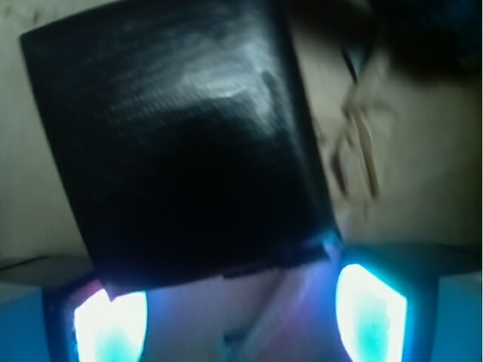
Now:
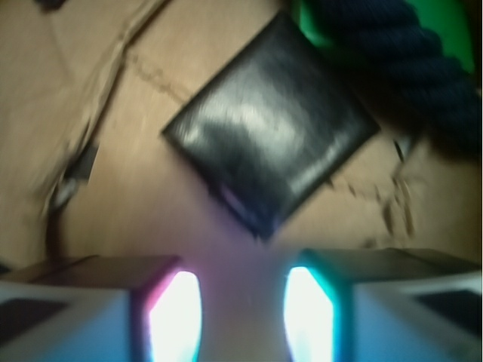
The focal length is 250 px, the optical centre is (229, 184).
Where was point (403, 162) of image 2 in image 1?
[356, 83]
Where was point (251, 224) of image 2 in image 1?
moved
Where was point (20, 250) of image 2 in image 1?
out of view
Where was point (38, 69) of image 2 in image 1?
out of view
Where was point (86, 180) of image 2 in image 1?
out of view
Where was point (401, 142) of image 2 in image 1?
[350, 51]
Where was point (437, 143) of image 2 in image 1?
[408, 53]
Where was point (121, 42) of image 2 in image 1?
out of view
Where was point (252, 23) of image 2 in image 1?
out of view
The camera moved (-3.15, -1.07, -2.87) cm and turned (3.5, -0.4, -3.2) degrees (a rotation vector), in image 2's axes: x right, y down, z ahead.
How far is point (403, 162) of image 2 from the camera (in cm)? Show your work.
In image 1: (356, 83)
Lens distortion: too large to triangulate
Estimated depth ≈ 8.7 cm
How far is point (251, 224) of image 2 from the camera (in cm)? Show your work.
In image 1: it moved, so can't triangulate
Estimated depth ≈ 6.3 cm
